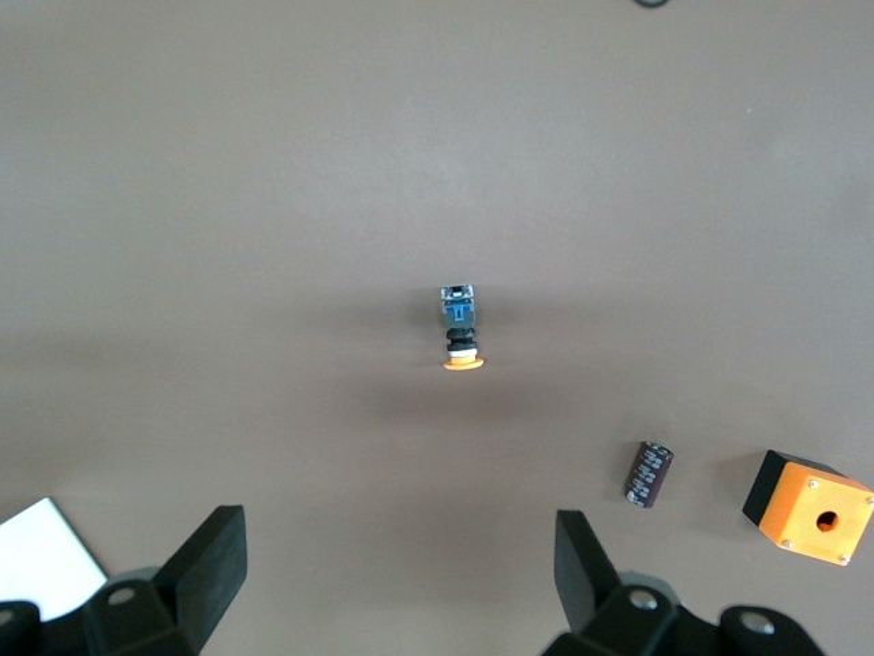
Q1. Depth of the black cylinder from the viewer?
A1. 533 mm

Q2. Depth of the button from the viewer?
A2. 507 mm

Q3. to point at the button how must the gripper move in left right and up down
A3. Right 35 mm / up 21 mm

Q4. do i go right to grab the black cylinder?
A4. Yep

